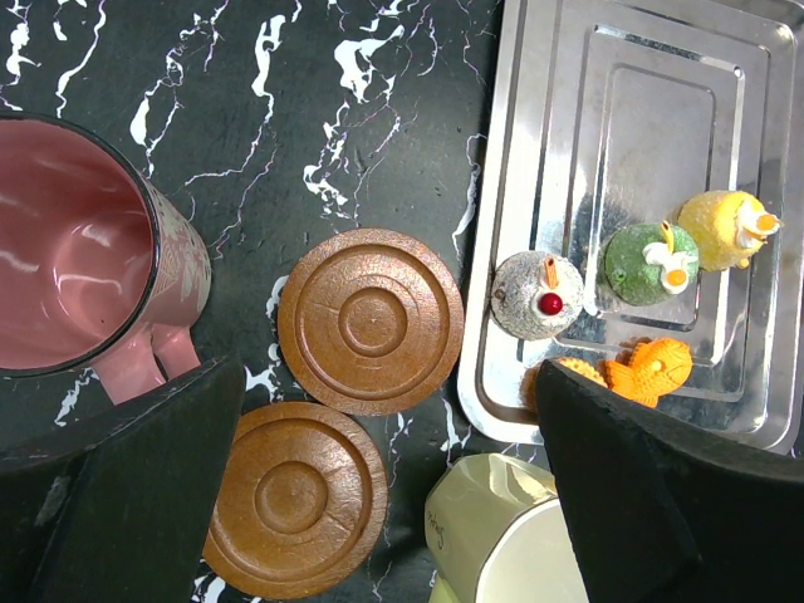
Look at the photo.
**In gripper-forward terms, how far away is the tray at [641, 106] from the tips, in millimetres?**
245

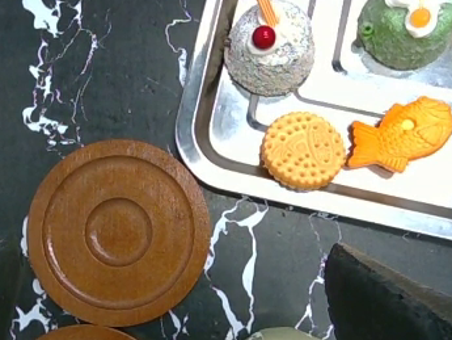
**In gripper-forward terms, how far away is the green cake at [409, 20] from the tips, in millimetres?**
172

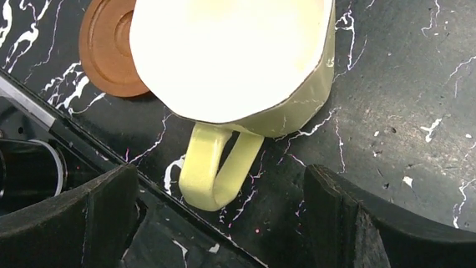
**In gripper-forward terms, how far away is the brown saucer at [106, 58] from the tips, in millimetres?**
141

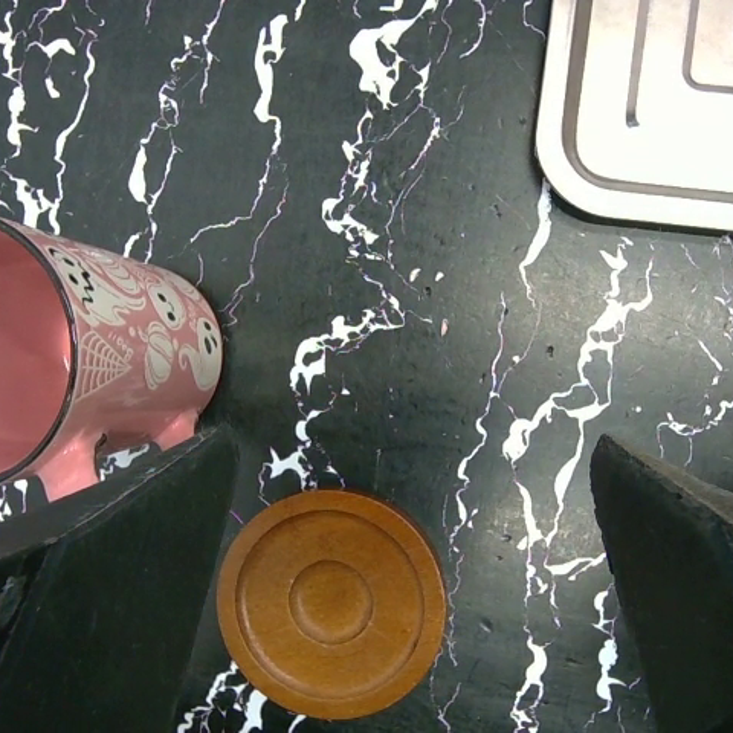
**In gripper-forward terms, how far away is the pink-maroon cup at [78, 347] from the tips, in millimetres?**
36

